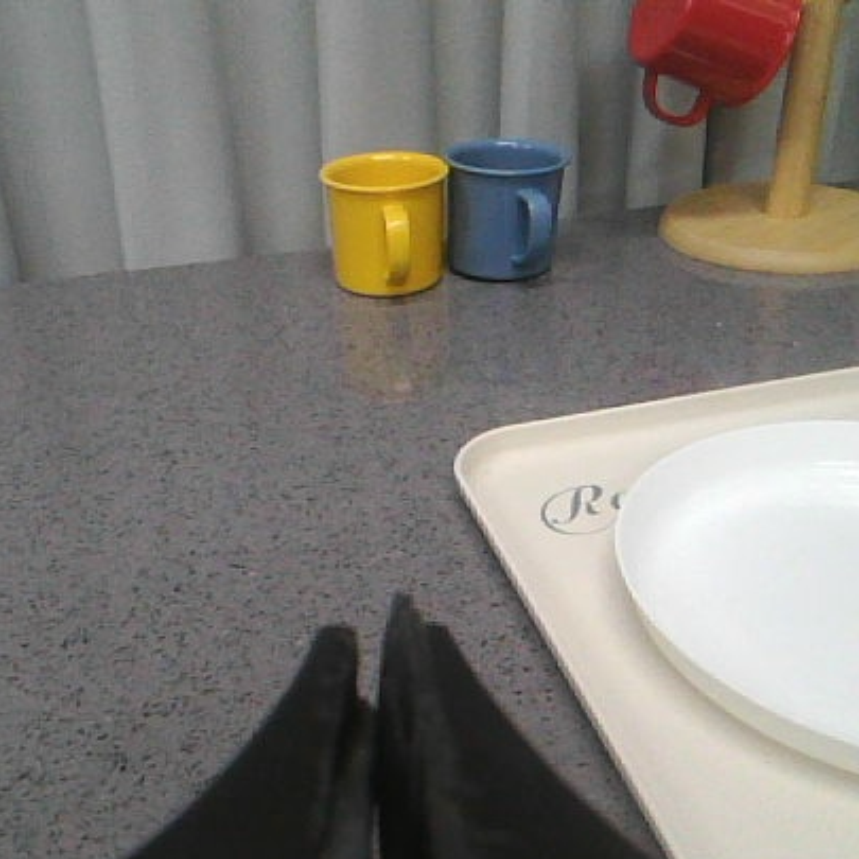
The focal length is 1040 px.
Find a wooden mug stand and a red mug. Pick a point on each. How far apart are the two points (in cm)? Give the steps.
Wooden mug stand: pixel (790, 223), depth ≈ 66.0 cm
Red mug: pixel (728, 47), depth ≈ 57.5 cm
Difference across the image ≈ 10.2 cm
Depth difference = 66.0 - 57.5 = 8.5 cm
Straight-line distance = √(difference across the image² + depth difference²) = √(10.2² + 8.5²) = 13.3 cm
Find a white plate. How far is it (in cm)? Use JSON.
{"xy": [849, 582], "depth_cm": 36.3}
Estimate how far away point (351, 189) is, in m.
0.585
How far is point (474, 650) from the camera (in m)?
0.357
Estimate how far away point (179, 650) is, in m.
0.351
